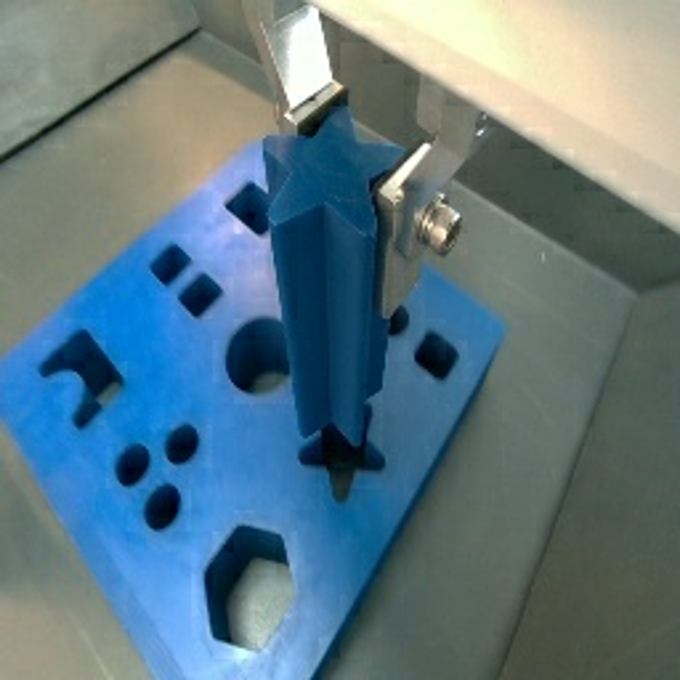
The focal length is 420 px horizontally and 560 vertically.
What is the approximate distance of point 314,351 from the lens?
0.474 ft

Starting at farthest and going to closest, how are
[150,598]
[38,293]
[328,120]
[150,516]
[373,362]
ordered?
[38,293]
[150,516]
[150,598]
[373,362]
[328,120]

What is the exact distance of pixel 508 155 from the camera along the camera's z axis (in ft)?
1.151

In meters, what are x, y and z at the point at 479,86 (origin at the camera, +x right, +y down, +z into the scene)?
(0.027, -0.034, 0.075)

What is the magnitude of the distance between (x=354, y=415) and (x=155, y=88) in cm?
45.3

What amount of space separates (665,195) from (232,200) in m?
0.292

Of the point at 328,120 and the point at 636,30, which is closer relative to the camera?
the point at 636,30

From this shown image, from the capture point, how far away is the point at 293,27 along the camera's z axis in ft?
0.394

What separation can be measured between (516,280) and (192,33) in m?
0.464

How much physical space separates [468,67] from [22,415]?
0.873 ft

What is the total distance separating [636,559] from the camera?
0.206 m

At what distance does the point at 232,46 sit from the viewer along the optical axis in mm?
514

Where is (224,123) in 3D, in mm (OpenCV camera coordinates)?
(-117, -176, 446)

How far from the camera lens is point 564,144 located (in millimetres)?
69

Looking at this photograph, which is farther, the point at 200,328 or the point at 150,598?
the point at 200,328

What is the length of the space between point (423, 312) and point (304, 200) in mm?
169

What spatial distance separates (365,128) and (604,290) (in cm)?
25.5

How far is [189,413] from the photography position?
235mm

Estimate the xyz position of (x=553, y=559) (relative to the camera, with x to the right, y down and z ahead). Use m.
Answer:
(0.126, 0.094, 0.234)

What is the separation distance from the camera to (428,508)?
0.856ft

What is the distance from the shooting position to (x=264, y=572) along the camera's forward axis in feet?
0.788

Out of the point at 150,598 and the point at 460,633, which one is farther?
the point at 460,633

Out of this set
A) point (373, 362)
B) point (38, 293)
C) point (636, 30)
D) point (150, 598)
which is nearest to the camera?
point (636, 30)
